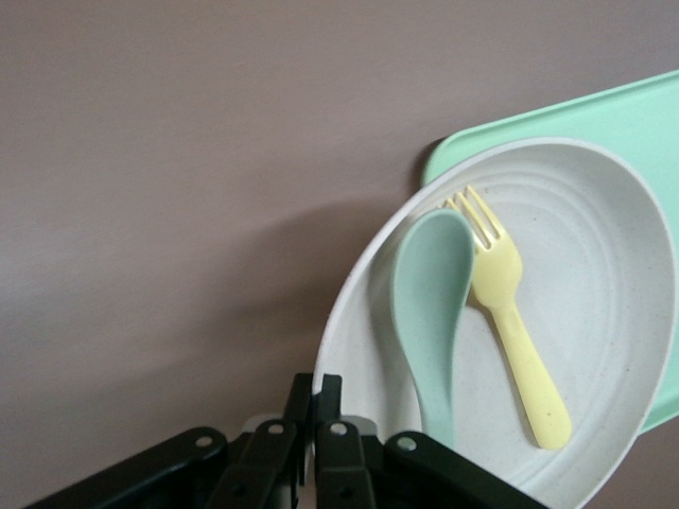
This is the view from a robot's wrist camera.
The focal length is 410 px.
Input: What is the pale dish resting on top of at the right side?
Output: It is resting partly on a mint green tray.
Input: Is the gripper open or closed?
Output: The gripper looks closed, with its two black fingertips close together at the dish's rim.
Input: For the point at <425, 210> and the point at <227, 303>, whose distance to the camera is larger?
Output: point at <227, 303>
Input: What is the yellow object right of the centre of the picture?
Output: A yellow fork
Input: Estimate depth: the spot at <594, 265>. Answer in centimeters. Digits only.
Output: 20
